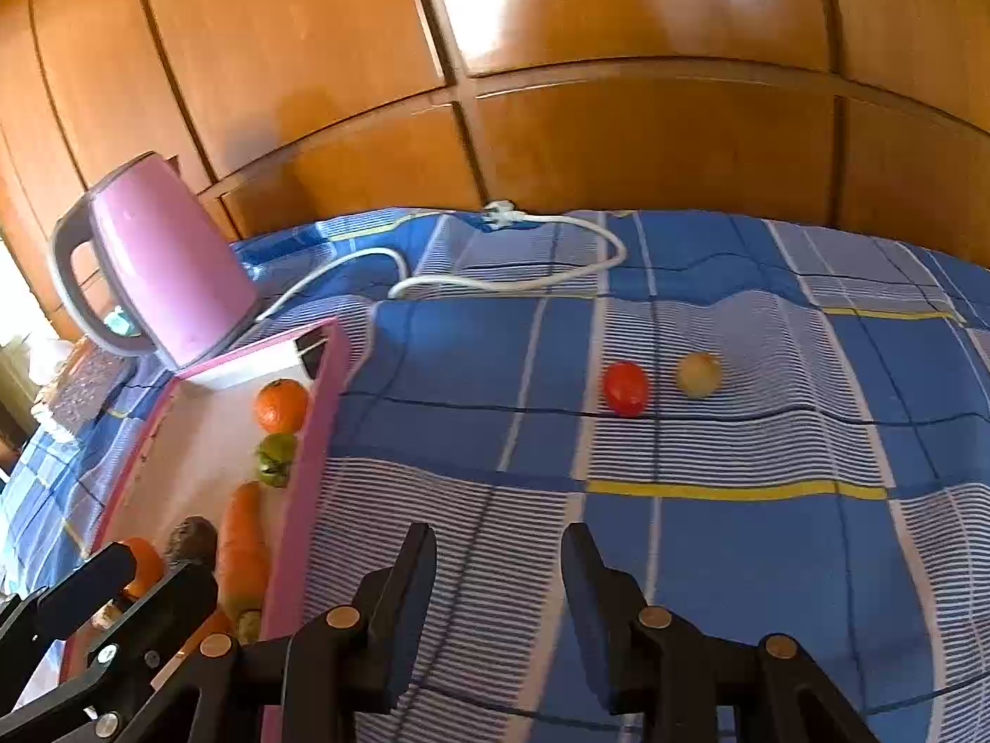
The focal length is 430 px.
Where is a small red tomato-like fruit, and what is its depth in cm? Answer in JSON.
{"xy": [622, 382], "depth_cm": 21.7}
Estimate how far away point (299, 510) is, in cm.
19.8
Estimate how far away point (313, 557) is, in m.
0.20
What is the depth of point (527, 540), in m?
0.19
